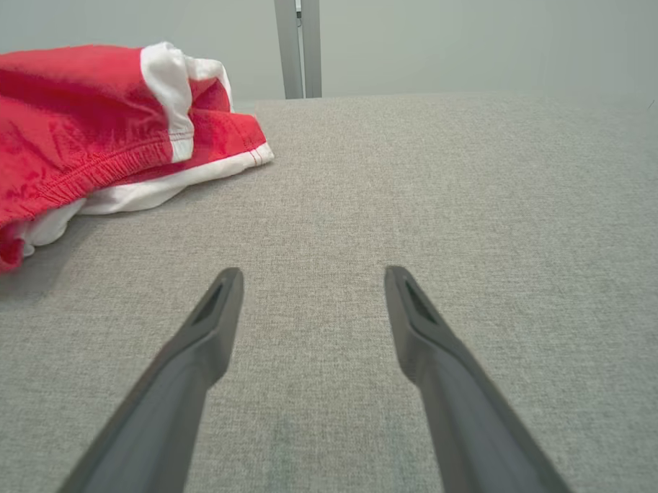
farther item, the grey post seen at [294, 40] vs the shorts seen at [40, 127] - the grey post
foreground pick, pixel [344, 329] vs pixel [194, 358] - pixel [194, 358]
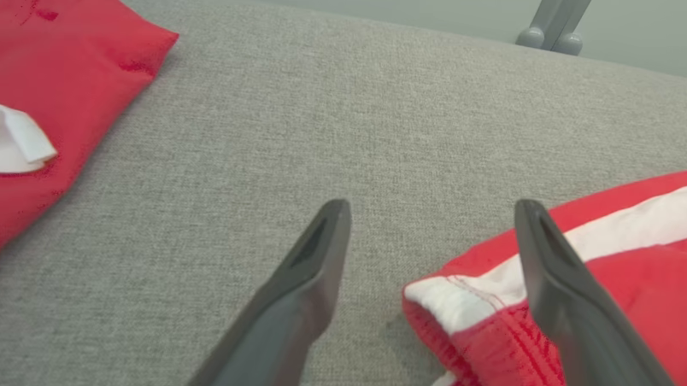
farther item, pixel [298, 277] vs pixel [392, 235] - pixel [392, 235]
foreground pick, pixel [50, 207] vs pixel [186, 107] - pixel [50, 207]
